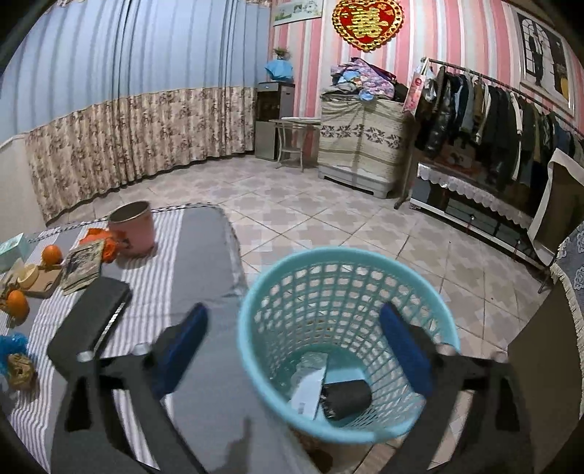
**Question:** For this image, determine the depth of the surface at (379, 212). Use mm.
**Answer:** 1654

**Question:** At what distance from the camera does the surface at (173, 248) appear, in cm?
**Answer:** 32

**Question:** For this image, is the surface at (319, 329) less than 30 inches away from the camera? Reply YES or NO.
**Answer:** YES.

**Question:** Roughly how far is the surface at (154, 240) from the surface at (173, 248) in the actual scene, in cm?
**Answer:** 4

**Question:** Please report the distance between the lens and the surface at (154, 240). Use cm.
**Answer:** 33

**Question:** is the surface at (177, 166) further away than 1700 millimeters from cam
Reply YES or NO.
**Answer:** YES.

